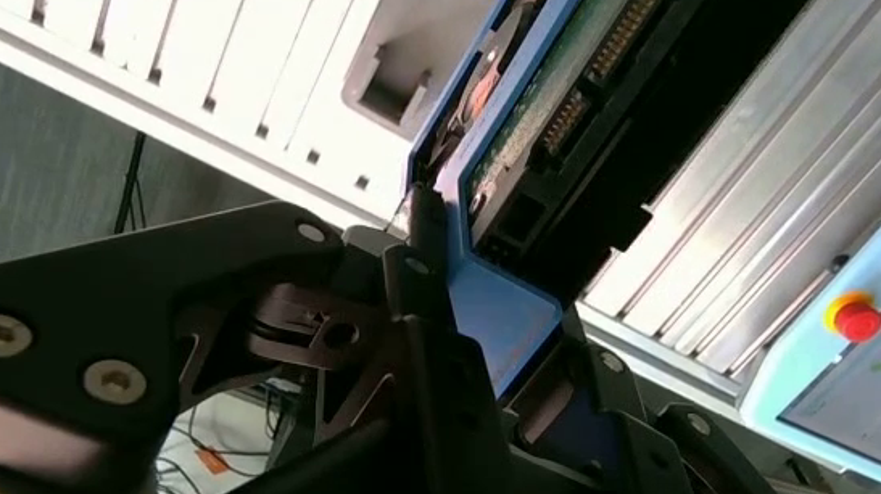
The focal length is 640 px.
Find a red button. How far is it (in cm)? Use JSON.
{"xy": [857, 319], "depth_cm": 45.9}
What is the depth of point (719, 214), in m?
0.48
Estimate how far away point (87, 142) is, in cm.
129.4
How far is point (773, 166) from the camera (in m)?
0.46
